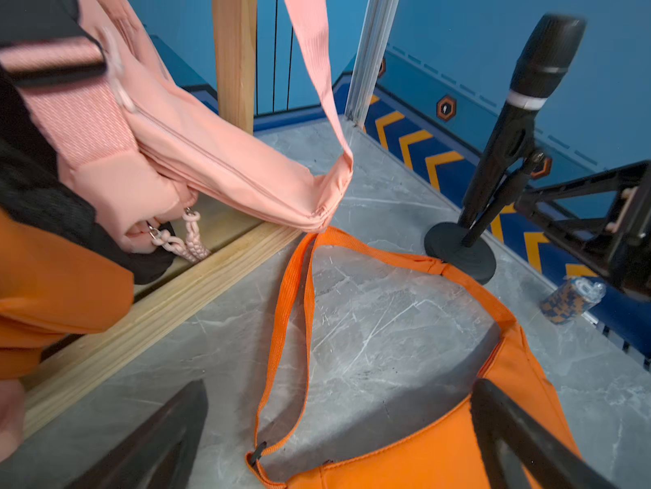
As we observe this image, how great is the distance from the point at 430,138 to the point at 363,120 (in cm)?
20.0

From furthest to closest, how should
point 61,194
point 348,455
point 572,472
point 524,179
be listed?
1. point 524,179
2. point 348,455
3. point 61,194
4. point 572,472

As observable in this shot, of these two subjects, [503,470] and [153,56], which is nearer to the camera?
[503,470]

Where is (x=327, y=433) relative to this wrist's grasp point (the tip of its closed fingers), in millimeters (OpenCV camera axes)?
(-3, 116, 161)

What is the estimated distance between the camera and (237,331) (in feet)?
0.99

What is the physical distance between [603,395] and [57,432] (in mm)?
572

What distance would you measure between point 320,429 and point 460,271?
268 millimetres

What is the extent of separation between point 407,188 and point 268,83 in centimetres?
32.9

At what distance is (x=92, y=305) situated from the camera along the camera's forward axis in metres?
0.15

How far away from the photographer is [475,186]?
348mm

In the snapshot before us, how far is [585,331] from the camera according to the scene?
383mm

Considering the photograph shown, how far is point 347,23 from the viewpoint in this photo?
550mm

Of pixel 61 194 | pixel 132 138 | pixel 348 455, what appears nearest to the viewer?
pixel 61 194

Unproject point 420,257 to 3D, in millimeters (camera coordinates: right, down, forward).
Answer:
(138, 17, 387)

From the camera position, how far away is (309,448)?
0.25 metres

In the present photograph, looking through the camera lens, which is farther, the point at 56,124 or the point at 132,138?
the point at 132,138

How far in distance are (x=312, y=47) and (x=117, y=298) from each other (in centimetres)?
20.0

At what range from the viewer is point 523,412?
0.246 ft

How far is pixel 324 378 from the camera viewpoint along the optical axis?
0.29 meters

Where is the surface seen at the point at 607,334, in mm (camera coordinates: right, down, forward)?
(456, 136, 416)

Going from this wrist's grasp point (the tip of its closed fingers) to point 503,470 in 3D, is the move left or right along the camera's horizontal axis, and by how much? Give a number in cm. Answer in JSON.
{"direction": "right", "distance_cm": 4.8}

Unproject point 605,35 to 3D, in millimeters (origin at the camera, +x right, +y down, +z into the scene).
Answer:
(376, -262, 340)

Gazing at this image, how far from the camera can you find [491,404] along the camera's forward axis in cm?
8.4

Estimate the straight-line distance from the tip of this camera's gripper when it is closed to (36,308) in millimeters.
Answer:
133

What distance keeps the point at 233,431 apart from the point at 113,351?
119 mm

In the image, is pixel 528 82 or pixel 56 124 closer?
pixel 56 124

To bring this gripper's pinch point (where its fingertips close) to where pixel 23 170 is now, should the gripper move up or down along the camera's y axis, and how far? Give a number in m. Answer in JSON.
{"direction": "up", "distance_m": 0.080}
